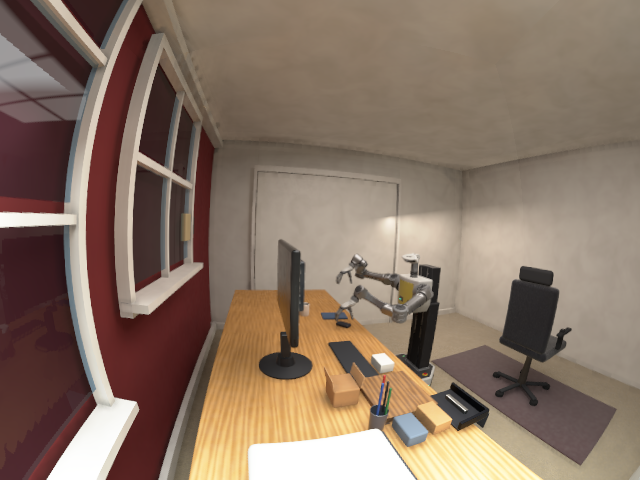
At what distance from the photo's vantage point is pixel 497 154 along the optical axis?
9.833ft

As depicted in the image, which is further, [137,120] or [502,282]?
[502,282]

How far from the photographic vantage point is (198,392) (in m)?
1.88

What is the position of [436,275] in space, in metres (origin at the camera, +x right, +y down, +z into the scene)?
(0.972, 0.296, 2.004)

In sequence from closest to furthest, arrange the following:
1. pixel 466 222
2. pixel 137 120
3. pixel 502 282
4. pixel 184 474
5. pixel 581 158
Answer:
pixel 137 120
pixel 184 474
pixel 581 158
pixel 502 282
pixel 466 222

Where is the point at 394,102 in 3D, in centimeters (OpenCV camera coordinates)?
(68.1, -125.6, 207.7)

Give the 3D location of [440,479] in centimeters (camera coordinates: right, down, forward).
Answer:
(36.0, 71.6, 47.8)

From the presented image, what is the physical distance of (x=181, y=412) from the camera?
1.45 meters

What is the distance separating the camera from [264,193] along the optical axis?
3.41m

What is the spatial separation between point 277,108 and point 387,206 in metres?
2.24

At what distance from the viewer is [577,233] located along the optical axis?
6.822ft

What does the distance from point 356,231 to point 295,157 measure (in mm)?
1382

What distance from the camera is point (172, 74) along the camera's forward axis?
3.767 ft

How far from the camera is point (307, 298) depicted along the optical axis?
253.0 cm

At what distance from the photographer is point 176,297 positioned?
1865 millimetres

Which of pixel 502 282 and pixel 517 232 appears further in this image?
pixel 502 282

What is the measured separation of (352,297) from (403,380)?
0.80 meters

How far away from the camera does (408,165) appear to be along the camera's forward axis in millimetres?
3979

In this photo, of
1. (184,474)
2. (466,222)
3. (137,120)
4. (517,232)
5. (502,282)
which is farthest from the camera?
(466,222)

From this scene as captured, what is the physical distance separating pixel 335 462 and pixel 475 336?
3.67 meters

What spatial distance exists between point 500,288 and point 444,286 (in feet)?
3.67

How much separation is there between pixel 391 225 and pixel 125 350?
366.8 centimetres

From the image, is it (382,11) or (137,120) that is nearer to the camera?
(137,120)
